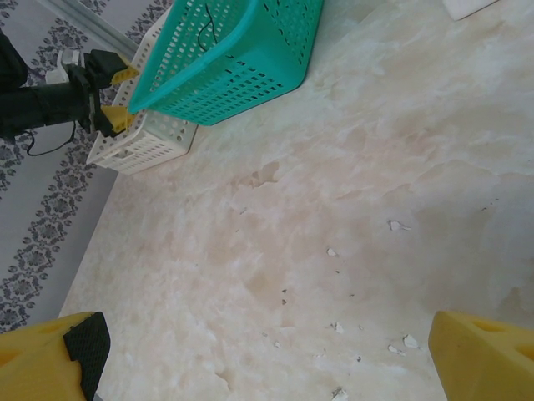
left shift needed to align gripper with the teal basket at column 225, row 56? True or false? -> true
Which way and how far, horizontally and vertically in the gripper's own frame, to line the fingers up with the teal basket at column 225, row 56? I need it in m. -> left by 0.038 meters and up by 0.064 meters
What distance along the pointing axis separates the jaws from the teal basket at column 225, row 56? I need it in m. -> 0.266 meters
